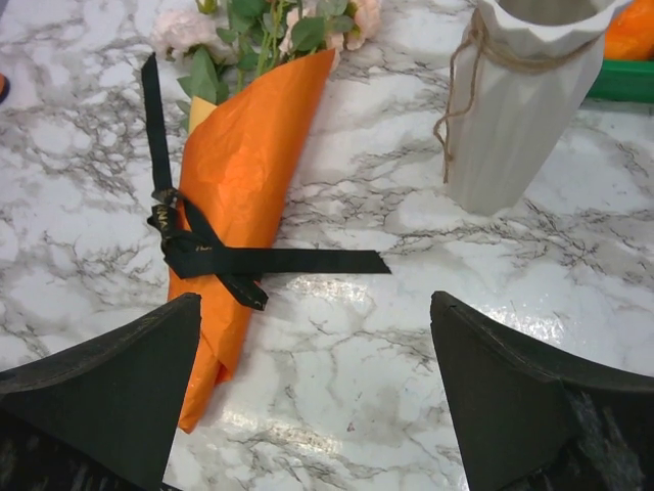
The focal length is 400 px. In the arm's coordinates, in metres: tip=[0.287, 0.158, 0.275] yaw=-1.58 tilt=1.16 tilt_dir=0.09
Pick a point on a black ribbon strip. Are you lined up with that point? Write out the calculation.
Black ribbon strip: pixel (194, 253)
Going straight down, the gripper lands at: (382, 339)
Offset right in the picture ≈ -0.168 m
Offset up in the picture ≈ 0.079 m
Picture right, in the arm's axes = (cos(yaw), sin(yaw)) = (cos(-1.58), sin(-1.58)) = (-0.009, -1.000)
Picture up, in the arm's axes = (-sin(yaw), cos(yaw)) = (1.000, -0.009)
Move = offset right * picture right + offset up * picture up = -0.168 * (-0.009, -1.000) + 0.079 * (1.000, -0.009) = (0.081, 0.167) m
New position = tip + move = (0.287, 0.158) + (0.081, 0.167) = (0.368, 0.325) m
Length of the move = sqrt(0.081^2 + 0.167^2) = 0.186 m
Lined up (within 0.02 m)? 0.186 >= 0.02, so no
